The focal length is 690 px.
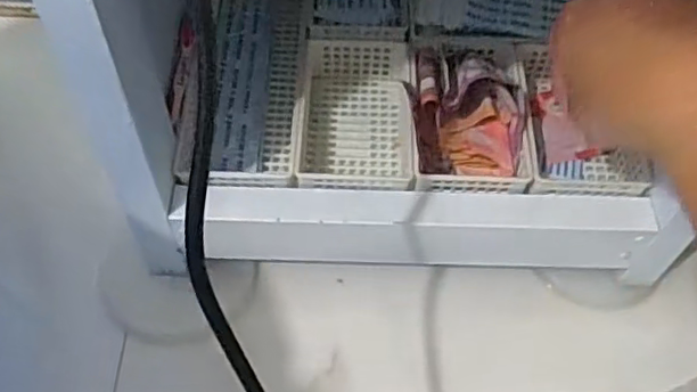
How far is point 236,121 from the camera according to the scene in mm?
482

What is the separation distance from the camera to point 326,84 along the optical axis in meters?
0.511

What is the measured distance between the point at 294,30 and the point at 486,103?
155 mm

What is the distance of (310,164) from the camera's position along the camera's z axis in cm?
47.9

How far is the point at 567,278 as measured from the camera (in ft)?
1.673

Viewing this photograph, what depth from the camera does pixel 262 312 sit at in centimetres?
48.0

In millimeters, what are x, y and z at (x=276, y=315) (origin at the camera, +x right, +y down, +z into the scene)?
(-50, 83, 481)

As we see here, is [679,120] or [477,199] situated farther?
[477,199]

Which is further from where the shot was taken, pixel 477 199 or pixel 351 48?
pixel 351 48

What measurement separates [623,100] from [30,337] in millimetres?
401

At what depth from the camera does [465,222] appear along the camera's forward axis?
43.5cm

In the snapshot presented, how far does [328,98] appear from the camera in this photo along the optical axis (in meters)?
0.509

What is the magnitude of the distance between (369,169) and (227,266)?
0.402 ft

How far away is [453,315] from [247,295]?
0.482 ft

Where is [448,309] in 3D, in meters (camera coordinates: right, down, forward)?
(0.071, 0.081, 0.495)

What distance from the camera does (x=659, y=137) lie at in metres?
0.285

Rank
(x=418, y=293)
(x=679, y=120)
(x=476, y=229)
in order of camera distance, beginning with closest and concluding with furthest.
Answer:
(x=679, y=120) < (x=476, y=229) < (x=418, y=293)

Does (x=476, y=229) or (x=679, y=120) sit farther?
(x=476, y=229)

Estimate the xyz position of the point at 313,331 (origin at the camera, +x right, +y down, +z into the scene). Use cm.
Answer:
(-2.4, 9.3, 47.8)

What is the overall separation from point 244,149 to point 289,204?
0.202 feet

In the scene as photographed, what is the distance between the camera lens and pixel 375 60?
513 millimetres

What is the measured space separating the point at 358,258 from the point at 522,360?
143 mm

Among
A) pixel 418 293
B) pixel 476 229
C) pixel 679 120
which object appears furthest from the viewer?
pixel 418 293
